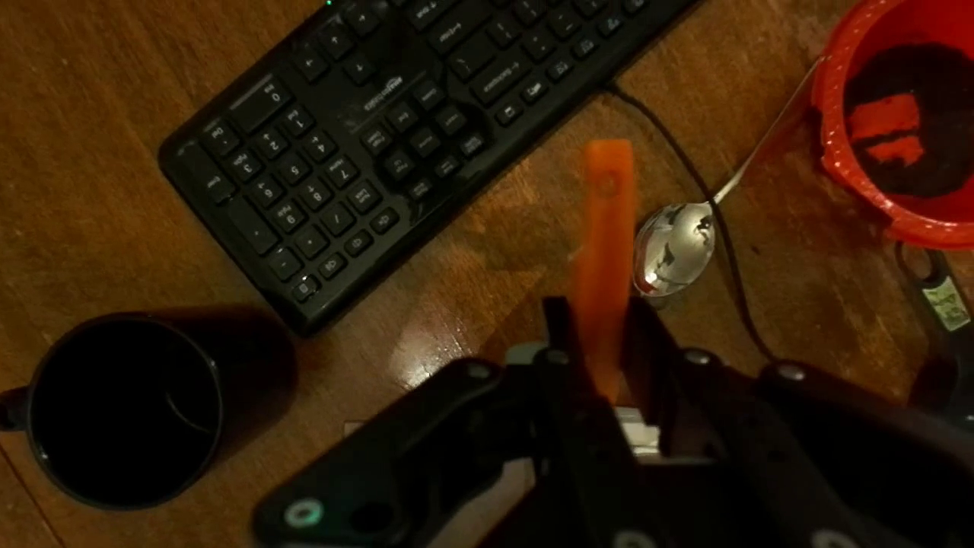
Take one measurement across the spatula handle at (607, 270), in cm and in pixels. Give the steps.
True size ~ 1.6 cm
Endpoints: (572, 267), (632, 273)
Size in the image = sqrt((632 - 572)**2 + (273 - 267)**2) = 60 px
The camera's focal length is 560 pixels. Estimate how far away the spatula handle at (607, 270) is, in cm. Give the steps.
Distance = focal length * true size / size in the image = 560 * 1.6 / 60 = 14.9 cm
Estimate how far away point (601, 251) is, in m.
0.148
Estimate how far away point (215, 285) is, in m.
0.327
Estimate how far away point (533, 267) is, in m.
0.334
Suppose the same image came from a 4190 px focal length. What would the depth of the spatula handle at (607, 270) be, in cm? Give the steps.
Distance = focal length * true size / size in the image = 4190 * 1.6 / 60 = 111.7 cm
